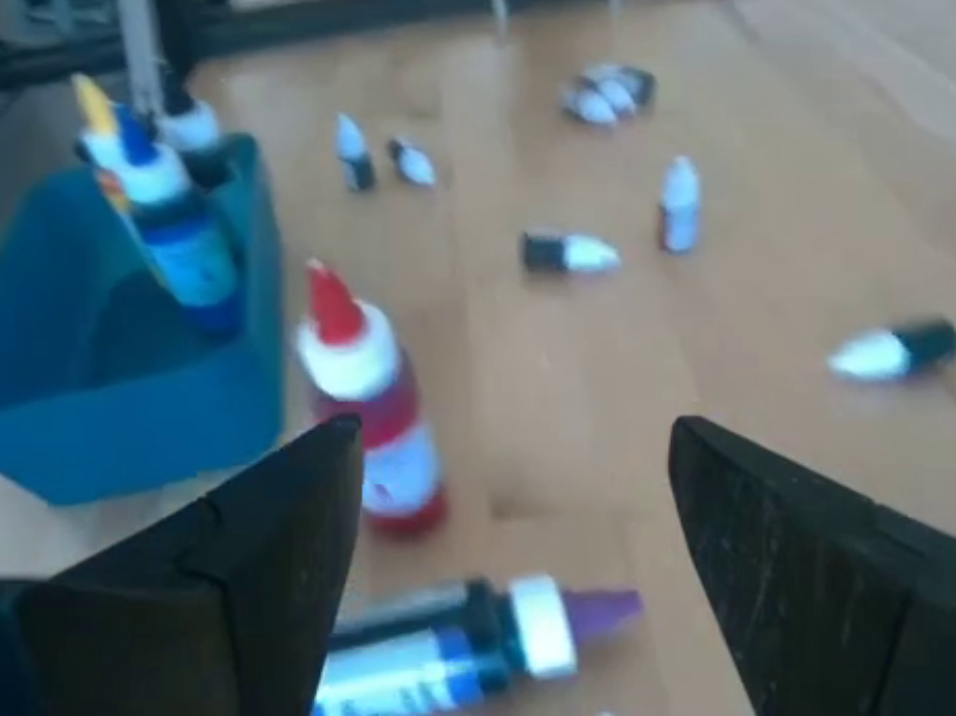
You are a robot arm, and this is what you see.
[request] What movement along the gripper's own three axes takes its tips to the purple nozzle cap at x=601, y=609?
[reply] 3.2 centimetres right; 9.0 centimetres down; 6.3 centimetres forward
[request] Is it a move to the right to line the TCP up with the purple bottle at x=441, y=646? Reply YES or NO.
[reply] NO
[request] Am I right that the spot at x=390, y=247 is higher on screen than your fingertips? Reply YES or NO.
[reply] YES
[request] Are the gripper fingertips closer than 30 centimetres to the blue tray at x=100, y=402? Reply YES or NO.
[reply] YES
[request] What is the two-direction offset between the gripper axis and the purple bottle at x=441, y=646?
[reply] 1.6 centimetres left; 9.9 centimetres down
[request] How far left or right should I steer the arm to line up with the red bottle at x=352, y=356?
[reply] 4.1 centimetres left
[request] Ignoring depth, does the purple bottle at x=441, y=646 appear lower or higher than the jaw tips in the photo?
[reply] lower
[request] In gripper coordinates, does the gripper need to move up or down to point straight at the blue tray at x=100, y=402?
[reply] down
